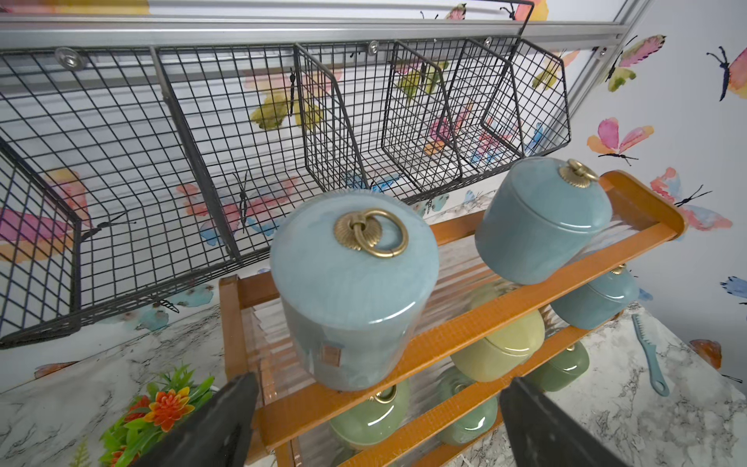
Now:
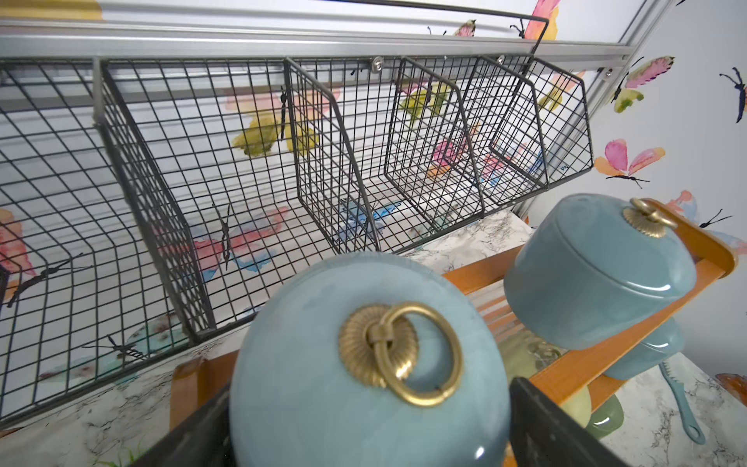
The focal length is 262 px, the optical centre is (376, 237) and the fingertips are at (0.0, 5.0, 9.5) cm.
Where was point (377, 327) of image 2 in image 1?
[355, 216]
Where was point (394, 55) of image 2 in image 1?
[388, 39]
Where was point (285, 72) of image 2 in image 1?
[294, 56]
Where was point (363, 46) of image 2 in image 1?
[360, 31]
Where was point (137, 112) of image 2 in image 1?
[179, 90]
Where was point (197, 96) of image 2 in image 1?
[224, 77]
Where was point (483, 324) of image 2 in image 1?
[428, 229]
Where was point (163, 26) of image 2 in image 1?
[198, 18]
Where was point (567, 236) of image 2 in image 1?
[516, 189]
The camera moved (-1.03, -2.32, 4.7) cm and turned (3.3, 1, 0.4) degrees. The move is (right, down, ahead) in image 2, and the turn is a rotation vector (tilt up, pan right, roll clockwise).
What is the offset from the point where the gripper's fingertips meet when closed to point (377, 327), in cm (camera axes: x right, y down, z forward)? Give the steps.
In image 1: (355, 216)
Lens distortion: small, but non-square pixels can throw off triangulation
Depth: about 6.9 cm
Right of the camera: about 0.0 cm
Down from the camera: about 2.2 cm
From the fingertips = (right, down, depth) - fingertips = (0.0, 2.2, 6.9) - (0.0, 5.0, 9.5) = (0.0, -2.8, -2.6) cm
Would closing now pinch that exact spot? no
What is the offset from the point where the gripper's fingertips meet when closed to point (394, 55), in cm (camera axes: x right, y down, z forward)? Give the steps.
In image 1: (388, 39)
Lens distortion: small, but non-square pixels can throw off triangulation
Depth: about 25.2 cm
Right of the camera: about 1.7 cm
Down from the camera: about -16.4 cm
From the fingertips = (right, down, depth) - fingertips = (1.7, -16.4, 25.2) - (0.0, 5.0, 9.5) = (1.7, -21.4, 15.7) cm
Would closing now pinch that exact spot? no
